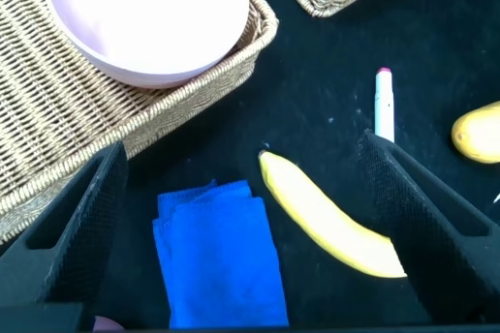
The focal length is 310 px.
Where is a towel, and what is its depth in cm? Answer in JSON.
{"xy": [218, 256], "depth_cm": 23.2}
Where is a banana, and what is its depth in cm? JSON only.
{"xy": [329, 217], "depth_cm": 26.7}
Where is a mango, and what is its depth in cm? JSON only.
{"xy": [494, 130], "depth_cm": 30.7}
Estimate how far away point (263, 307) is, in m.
0.239
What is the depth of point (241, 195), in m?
0.251
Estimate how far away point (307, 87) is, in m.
0.328
